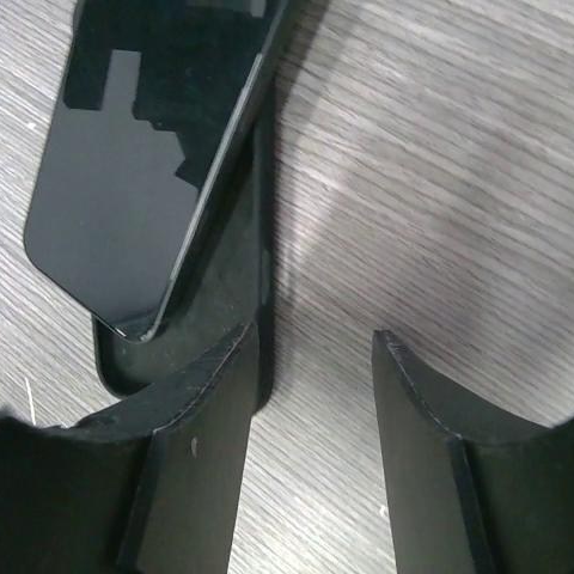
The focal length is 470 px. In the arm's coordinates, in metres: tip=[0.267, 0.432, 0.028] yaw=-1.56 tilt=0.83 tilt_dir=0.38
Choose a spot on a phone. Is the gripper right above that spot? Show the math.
Phone: pixel (166, 80)
Where the gripper would land: (323, 336)
Gap right in the picture ≈ -0.041 m
Gap up in the picture ≈ 0.080 m
Picture right, in the arm's axes = (cos(yaw), sin(yaw)) = (cos(-1.56), sin(-1.56)) = (0.011, -1.000)
Picture up, in the arm's axes = (-sin(yaw), cos(yaw)) = (1.000, 0.011)
Move = gap right × picture right + gap up × picture up = -0.041 × (0.011, -1.000) + 0.080 × (1.000, 0.011) = (0.080, 0.042) m
New position = tip + move = (0.267, 0.432) + (0.080, 0.042) = (0.347, 0.474) m
Length of the move = √(0.080² + 0.042²) = 0.090 m
Lined up (within 0.02 m)? 0.090 ≥ 0.02, so no
